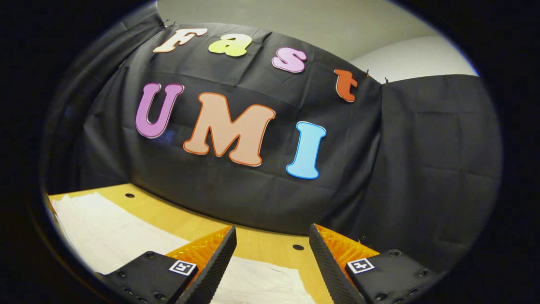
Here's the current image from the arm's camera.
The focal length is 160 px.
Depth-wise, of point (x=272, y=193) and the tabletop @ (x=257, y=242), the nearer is the tabletop @ (x=257, y=242).
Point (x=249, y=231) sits 63 cm from the camera.
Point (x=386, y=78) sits 104 cm from the camera.
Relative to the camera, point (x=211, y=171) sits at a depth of 64 cm.
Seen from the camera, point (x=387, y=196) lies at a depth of 70 cm.
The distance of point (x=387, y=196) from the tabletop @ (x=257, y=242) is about 79 cm.
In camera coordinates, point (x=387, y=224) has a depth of 61 cm.
